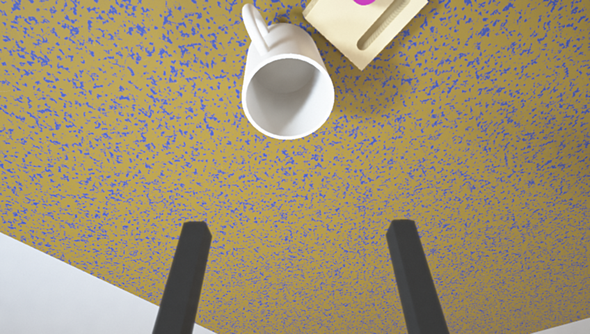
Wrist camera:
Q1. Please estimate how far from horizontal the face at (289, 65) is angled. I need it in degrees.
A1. 0°

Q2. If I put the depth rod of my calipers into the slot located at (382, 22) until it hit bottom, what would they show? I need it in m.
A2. 0.016 meters

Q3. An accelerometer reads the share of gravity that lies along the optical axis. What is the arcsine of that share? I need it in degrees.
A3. 51°

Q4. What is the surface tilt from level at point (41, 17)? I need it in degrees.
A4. 0°

